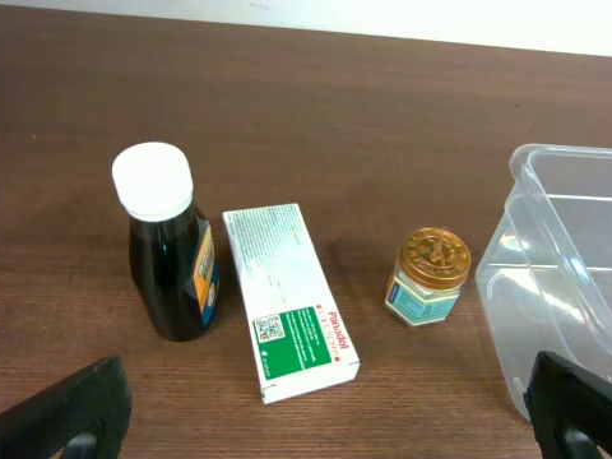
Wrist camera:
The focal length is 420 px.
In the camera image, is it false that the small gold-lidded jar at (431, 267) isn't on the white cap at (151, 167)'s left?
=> no
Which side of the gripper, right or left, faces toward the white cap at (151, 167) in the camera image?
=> left
